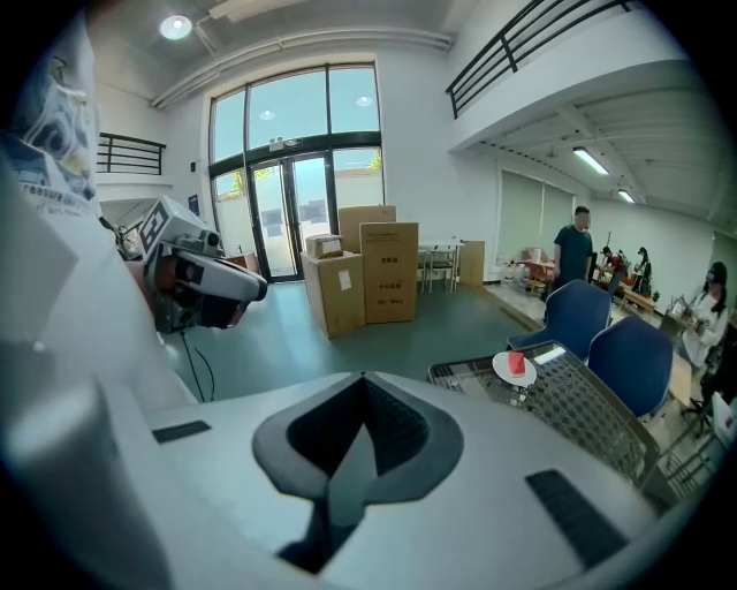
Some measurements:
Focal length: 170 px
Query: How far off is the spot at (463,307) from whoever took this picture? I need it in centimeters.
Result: 220.6
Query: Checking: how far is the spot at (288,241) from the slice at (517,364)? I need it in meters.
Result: 3.632
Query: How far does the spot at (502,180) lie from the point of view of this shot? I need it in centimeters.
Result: 268.8
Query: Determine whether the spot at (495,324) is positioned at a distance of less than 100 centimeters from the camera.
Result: no
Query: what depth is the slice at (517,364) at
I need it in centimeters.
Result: 41.3
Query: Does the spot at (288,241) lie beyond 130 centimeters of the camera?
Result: yes
